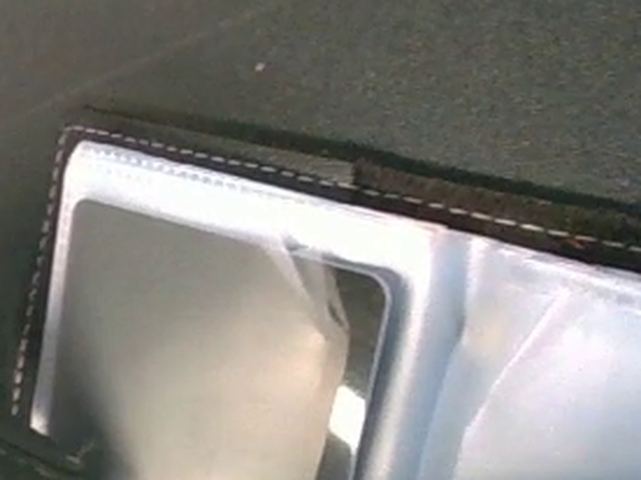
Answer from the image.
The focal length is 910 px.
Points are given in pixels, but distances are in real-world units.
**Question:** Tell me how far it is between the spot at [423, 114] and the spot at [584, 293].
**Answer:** The spot at [423, 114] and the spot at [584, 293] are 0.031m apart.

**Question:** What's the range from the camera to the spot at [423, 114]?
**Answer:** The camera sees the spot at [423, 114] at a depth of 0.118m.

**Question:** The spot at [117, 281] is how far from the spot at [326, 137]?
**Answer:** The spot at [326, 137] and the spot at [117, 281] sit about 0.036m from each other.

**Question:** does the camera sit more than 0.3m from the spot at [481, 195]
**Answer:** No

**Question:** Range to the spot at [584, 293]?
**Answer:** From the lens, the spot at [584, 293] is about 0.100m away.

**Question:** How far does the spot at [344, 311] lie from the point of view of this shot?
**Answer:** The z-distance from the camera to the spot at [344, 311] is 0.112m.

